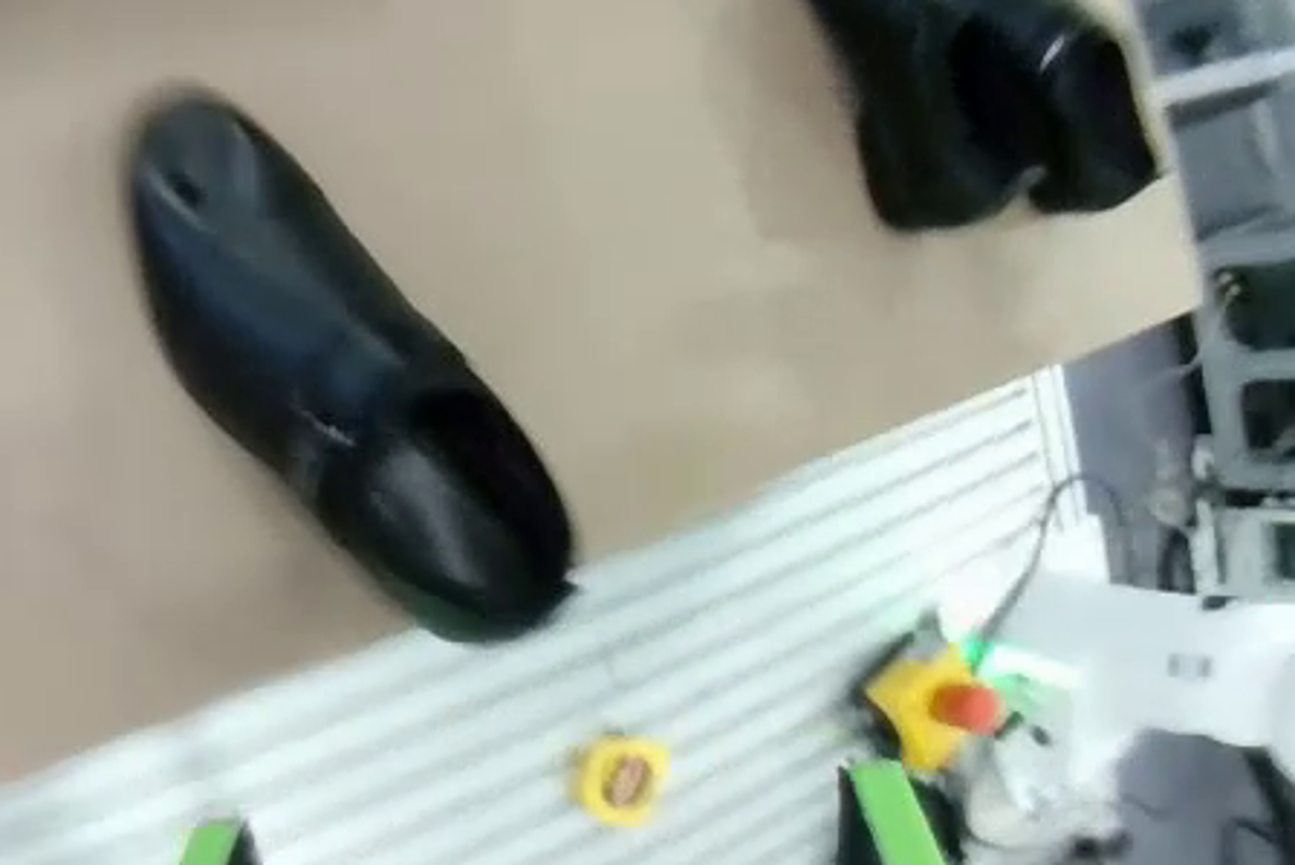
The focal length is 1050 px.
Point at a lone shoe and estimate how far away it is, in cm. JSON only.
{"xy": [345, 418], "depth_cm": 37.5}
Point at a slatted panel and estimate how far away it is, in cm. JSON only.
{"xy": [475, 823], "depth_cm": 65.2}
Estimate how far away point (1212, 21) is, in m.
1.950
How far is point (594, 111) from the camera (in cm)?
51.2
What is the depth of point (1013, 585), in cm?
85.6
